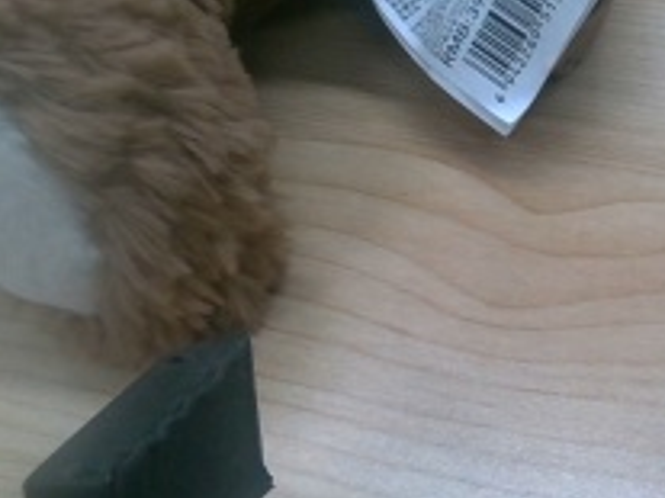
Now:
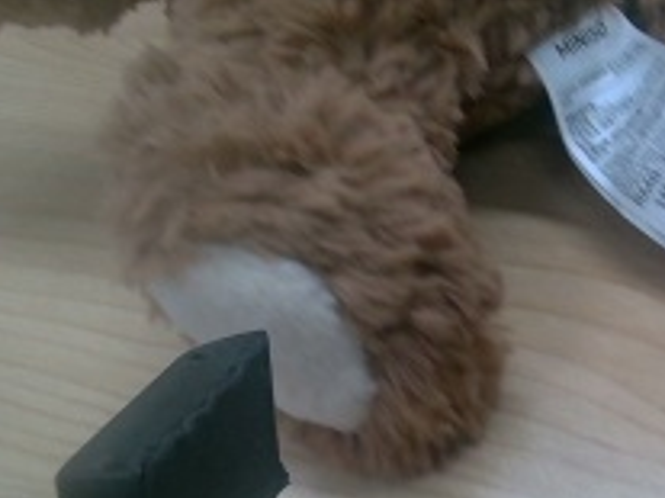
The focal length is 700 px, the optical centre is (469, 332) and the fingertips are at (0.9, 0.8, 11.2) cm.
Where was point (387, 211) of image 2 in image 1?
[88, 29]
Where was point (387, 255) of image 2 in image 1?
[87, 83]
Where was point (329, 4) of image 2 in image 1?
out of view
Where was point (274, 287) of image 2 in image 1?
out of view
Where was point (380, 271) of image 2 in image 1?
[80, 103]
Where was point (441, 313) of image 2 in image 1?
[174, 163]
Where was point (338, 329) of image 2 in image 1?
[35, 176]
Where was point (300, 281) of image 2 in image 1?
out of view
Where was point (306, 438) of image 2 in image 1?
[44, 325]
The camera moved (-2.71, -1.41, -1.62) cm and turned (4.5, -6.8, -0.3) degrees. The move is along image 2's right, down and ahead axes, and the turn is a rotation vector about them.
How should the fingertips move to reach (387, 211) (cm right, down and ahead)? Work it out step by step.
In image 1: (88, 29)
Lens distortion: small
With the camera's turn undone = (88, 29) rotated by (-4.5, 6.8, 0.3) degrees = (200, 105)
Shift in x = 200 - 387 = -187 px
Pixels from centre = 200 - 469 = -269 px
Depth = (focal length * move right - pixels from centre * move ahead) / shift = (700 * (-2.71) - (-269) * (-1.62)) / (-187) = (-1897 - 435.78) / (-187) = -2332.78 / (-187) = 12.5 cm
Right of the camera = (x - centre x) * depth / focal length = (387 - 469) * 12.5 / 700 = -1.5 cm
Down from the camera = (y - centre y) * depth / focal length = (211 - 332) * 12.5 / 700 = -2.2 cm
Offset = (right, down, depth) - fingertips = (-1.5, -2.2, 12.5) - (0.9, 0.8, 11.2) = (-2.4, -3.0, 1.3) cm
Between the fingers? no
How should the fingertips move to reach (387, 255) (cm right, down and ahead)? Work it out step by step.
In image 1: (87, 83)
Lens distortion: small
With the camera's turn undone = (87, 83) rotated by (-4.5, 6.8, 0.3) degrees = (197, 153)
Shift in x = 197 - 387 = -190 px
Pixels from centre = 197 - 469 = -272 px
Depth = (focal length * move right - pixels from centre * move ahead) / shift = (700 * (-2.71) - (-272) * (-1.62)) / (-190) = (-1897 - 440.64) / (-190) = -2337.64 / (-190) = 12.3 cm
Right of the camera = (x - centre x) * depth / focal length = (387 - 469) * 12.3 / 700 = -1.4 cm
Down from the camera = (y - centre y) * depth / focal length = (255 - 332) * 12.3 / 700 = -1.4 cm
Offset = (right, down, depth) - fingertips = (-1.4, -1.4, 12.3) - (0.9, 0.8, 11.2) = (-2.3, -2.2, 1.1) cm
Between the fingers? no
